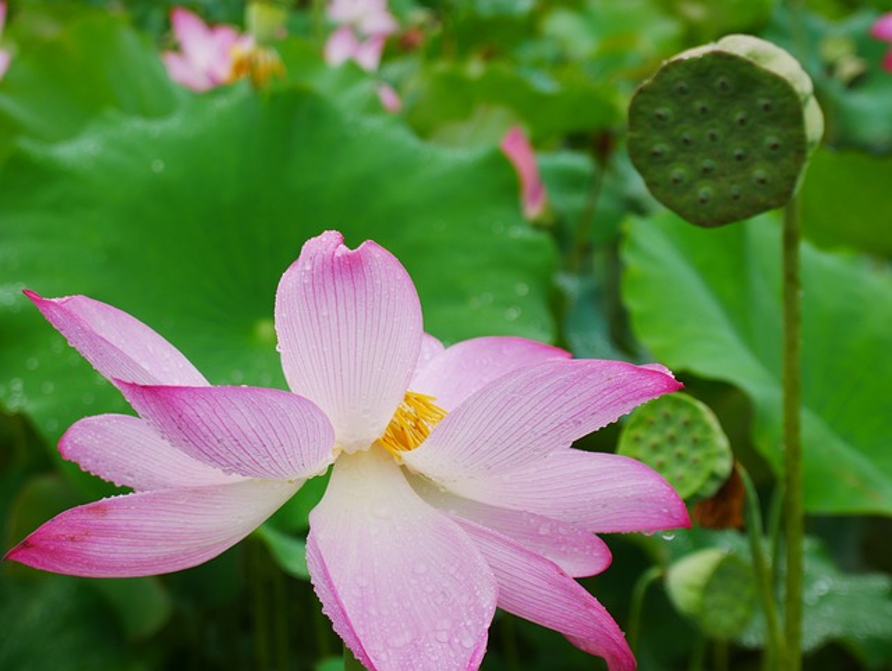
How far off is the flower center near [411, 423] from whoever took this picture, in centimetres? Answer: 68.1
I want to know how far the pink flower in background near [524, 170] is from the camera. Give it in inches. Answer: 53.8
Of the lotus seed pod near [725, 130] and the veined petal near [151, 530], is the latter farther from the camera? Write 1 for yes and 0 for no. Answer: 0
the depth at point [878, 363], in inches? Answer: 46.5
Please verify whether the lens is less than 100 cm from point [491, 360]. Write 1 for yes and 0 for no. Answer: 1
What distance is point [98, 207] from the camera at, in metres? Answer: 1.173
